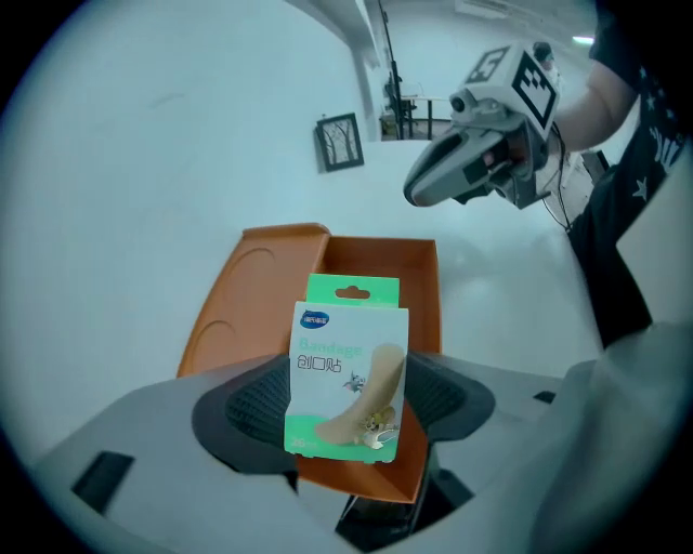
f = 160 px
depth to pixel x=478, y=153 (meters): 0.092
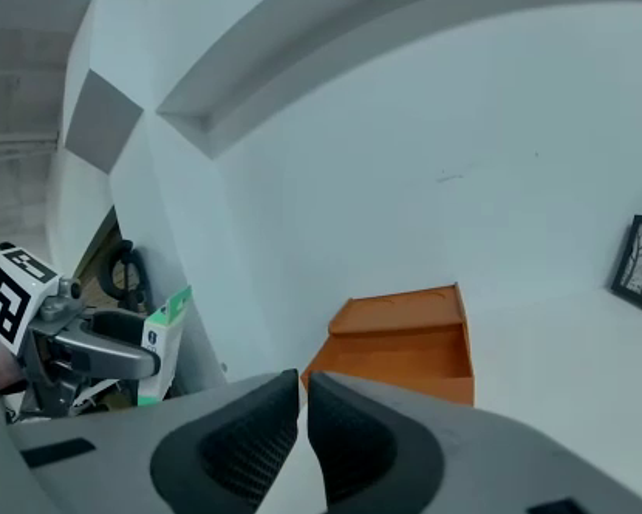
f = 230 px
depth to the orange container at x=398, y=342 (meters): 0.415
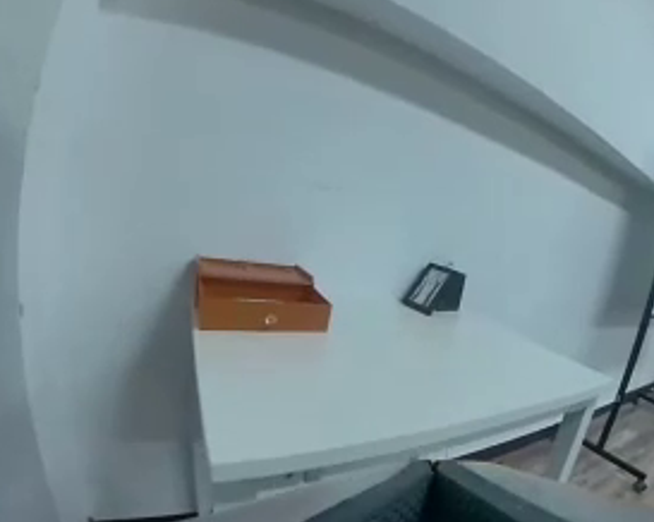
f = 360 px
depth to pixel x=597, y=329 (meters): 1.752
